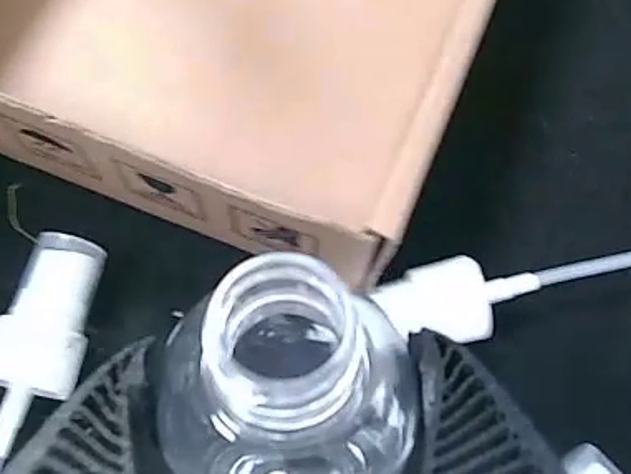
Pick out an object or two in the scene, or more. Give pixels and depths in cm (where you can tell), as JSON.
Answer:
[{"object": "cardboard box", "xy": [439, 116], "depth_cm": 17.4}, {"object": "uncapped bottle", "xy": [285, 444]}]

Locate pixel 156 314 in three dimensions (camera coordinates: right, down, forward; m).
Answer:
(-0.045, 0.022, 0.213)

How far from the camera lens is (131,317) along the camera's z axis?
21.2cm

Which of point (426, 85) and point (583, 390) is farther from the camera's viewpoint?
point (426, 85)

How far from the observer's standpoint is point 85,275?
202mm

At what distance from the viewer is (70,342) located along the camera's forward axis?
196 millimetres

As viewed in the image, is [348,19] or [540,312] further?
[348,19]

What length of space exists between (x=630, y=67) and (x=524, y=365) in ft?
0.338

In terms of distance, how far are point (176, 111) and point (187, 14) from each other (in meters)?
0.034

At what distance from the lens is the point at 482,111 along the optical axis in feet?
0.767

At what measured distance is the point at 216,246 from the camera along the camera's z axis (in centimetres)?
21.9

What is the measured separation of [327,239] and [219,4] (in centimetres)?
10.5

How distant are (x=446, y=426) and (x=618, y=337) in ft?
0.409

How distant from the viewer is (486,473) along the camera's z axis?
0.321 feet

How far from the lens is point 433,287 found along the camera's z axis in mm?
198

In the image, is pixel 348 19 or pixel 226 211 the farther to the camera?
pixel 348 19

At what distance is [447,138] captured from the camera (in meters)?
0.231

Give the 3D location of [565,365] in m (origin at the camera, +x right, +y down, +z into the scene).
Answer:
(0.070, 0.036, 0.209)
